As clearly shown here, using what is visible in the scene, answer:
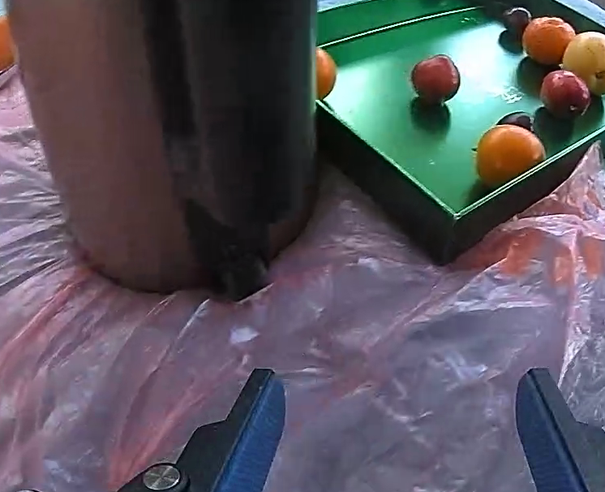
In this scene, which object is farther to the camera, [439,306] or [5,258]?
[5,258]

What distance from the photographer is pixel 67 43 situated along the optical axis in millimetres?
145

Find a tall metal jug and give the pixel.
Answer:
(148, 14)

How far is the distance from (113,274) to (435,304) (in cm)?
15.3

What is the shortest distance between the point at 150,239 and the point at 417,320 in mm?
119

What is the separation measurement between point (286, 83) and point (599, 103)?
325 millimetres

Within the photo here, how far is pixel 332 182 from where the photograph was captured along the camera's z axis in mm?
276

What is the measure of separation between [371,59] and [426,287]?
220mm

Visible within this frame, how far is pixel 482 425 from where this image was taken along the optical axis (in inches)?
6.70

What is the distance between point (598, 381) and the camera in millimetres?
176

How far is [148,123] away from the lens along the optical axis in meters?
0.171

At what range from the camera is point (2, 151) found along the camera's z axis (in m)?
0.281

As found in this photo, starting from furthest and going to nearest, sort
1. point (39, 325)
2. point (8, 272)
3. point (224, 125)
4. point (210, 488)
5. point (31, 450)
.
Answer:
point (8, 272) → point (39, 325) → point (31, 450) → point (224, 125) → point (210, 488)

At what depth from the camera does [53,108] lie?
0.171 metres

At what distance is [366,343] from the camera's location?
0.197 meters

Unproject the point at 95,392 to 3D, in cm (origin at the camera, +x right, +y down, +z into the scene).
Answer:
(-8.7, 5.8, 18.5)

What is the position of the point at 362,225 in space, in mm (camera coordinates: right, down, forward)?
(30, -10, 250)
